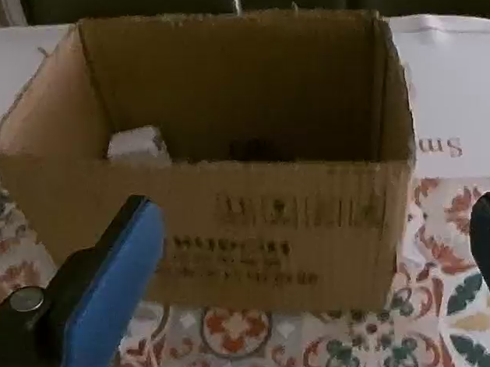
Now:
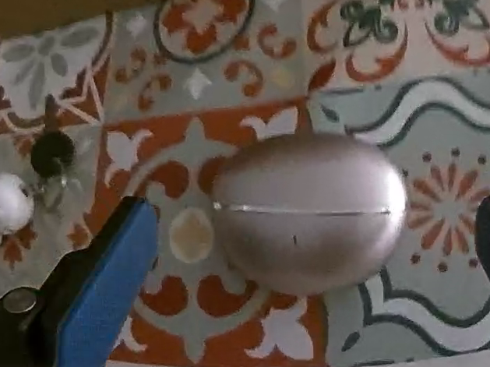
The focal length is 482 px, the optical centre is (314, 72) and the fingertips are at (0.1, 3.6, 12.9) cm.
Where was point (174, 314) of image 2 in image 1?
out of view
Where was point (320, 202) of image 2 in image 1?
out of view
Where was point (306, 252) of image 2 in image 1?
out of view
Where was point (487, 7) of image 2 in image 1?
[419, 354]
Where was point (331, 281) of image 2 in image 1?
out of view
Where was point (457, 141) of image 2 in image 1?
out of view
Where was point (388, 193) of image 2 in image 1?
out of view
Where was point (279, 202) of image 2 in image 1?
out of view
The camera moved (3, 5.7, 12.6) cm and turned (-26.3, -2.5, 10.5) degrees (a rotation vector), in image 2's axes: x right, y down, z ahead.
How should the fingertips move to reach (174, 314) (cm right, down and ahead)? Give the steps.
In image 1: out of view, so can't triangulate
Estimated depth ≈ 14.9 cm
Right of the camera ≈ -4.9 cm
Down from the camera ≈ 8.5 cm
From the fingertips = (right, down, depth) - fingertips = (-4.9, 8.5, 14.9) - (0.1, 3.6, 12.9) = (-5.0, 4.9, 2.0) cm
Between the fingers? no
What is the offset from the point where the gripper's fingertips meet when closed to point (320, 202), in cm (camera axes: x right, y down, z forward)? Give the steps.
In image 1: out of view, so can't triangulate
Estimated depth ≈ 13.2 cm
Right of the camera = (x - centre x) * depth / focal length = (320 - 314) * 13.2 / 482 = 0.2 cm
Down from the camera = (y - centre y) * depth / focal length = (202 - 72) * 13.2 / 482 = 3.6 cm
From the fingertips = (right, down, depth) - fingertips = (0.2, 3.6, 13.2) - (0.1, 3.6, 12.9) = (0.1, 0.0, 0.3) cm
Between the fingers? yes
